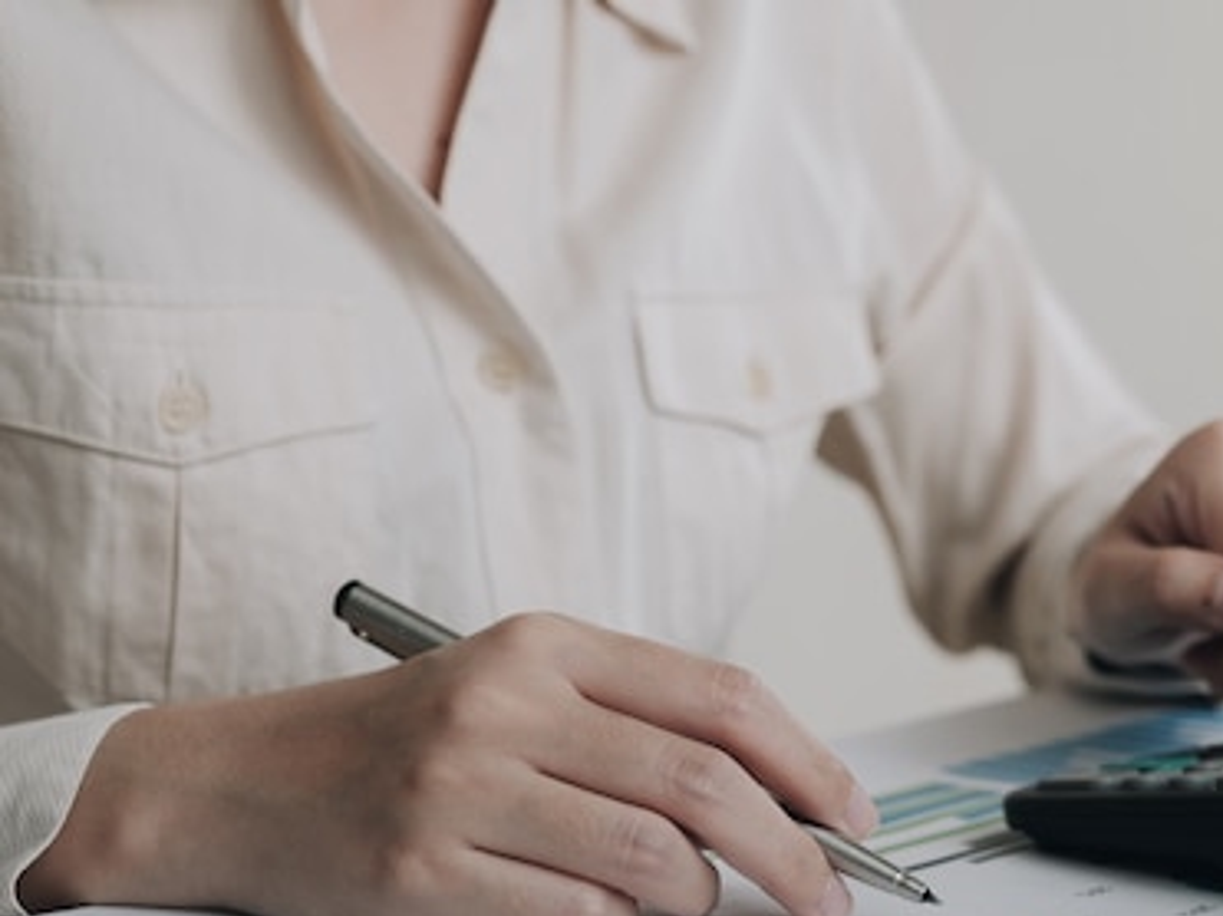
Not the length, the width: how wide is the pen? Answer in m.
The pen is roughly 0.01 metres across.
